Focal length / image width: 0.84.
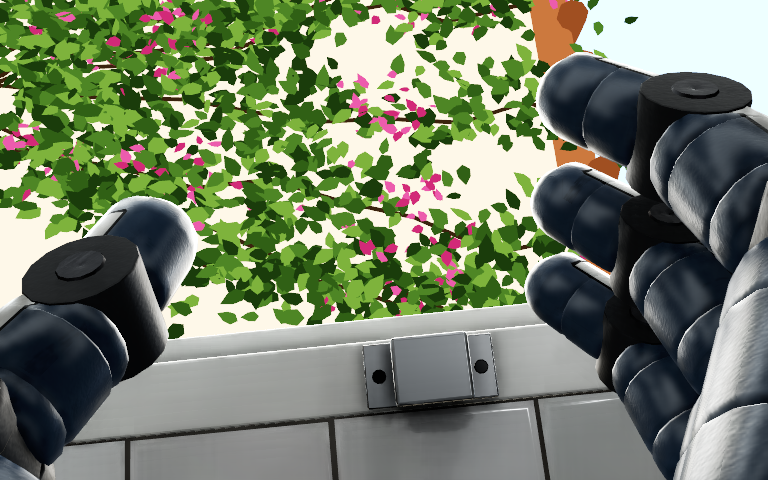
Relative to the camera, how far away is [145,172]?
5.011 feet

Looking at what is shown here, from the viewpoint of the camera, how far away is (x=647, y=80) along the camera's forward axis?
0.341 feet

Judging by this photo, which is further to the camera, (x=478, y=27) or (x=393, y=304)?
(x=478, y=27)

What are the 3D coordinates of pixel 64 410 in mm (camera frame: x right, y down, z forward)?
(-47, 25, 96)

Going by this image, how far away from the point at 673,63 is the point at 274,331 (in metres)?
2.116

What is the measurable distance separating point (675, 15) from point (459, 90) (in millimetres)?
1102

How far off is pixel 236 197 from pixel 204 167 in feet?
0.311

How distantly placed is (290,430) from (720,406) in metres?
0.280

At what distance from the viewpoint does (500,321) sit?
0.359 meters

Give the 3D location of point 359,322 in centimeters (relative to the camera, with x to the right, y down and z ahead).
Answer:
(-1.4, 4.6, 36.1)

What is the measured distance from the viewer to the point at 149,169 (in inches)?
60.20

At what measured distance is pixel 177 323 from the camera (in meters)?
1.436

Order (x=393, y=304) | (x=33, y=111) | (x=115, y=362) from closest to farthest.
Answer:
1. (x=115, y=362)
2. (x=393, y=304)
3. (x=33, y=111)

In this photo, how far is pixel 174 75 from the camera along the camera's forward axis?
1481 millimetres

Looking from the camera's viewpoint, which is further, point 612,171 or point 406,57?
point 406,57

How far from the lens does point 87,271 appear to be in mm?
108

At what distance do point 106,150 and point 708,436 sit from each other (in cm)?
154.6

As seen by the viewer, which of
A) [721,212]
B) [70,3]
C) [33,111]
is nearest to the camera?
[721,212]

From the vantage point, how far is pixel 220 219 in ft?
4.451

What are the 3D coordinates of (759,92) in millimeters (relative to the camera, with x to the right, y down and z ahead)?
(1209, -475, 2079)

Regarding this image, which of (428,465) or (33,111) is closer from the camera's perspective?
(428,465)

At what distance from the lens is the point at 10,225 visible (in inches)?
59.17

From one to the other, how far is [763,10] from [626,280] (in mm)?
2497
